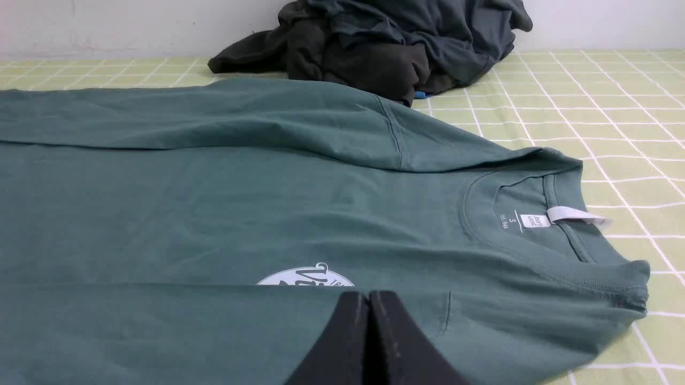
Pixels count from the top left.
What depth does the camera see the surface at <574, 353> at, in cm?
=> About 29.3 cm
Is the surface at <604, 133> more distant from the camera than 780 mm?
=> No
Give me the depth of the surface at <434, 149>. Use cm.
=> About 50.7 cm
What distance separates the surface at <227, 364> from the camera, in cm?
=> About 28.9 cm
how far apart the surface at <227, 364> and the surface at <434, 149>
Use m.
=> About 0.309 m
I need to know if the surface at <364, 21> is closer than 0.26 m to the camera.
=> No
